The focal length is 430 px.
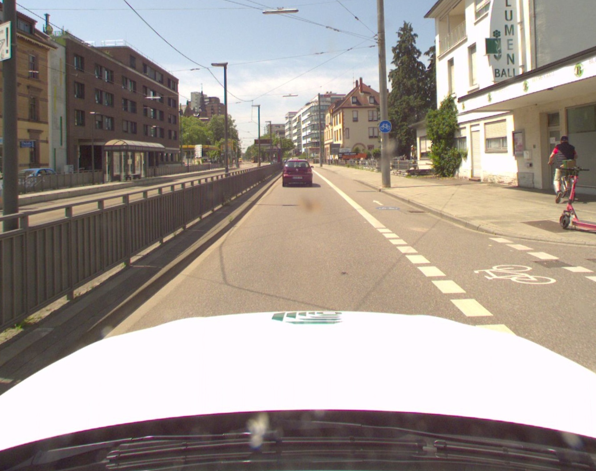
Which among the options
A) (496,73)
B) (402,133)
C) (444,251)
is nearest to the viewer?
(444,251)

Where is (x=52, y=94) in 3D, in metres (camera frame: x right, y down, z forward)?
(-23.50, -13.20, 39.53)

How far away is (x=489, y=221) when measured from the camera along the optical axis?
9611mm

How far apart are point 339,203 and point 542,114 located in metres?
8.01

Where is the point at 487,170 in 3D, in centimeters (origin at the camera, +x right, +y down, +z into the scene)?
(874, -295, 1959)

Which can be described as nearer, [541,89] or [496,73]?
[541,89]

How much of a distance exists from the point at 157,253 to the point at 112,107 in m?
52.4

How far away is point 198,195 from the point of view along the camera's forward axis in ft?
32.2

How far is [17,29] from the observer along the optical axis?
11.1 feet

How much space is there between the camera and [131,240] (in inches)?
234

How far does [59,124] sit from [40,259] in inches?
1740

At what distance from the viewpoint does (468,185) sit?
19336 mm

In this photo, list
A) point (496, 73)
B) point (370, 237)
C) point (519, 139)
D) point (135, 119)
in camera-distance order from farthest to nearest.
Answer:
1. point (135, 119)
2. point (519, 139)
3. point (496, 73)
4. point (370, 237)

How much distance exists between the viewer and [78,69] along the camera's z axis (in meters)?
44.0

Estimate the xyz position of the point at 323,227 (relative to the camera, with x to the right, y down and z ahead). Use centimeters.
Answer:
(56, -20, 970)

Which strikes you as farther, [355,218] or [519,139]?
[519,139]

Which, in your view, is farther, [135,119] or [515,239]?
[135,119]

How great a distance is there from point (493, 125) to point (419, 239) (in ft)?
44.3

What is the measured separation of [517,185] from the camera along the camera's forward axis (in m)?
17.0

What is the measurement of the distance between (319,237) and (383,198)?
29.5ft

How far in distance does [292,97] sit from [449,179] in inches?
1029

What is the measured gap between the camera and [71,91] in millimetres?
42001

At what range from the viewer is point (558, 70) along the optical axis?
1001 cm
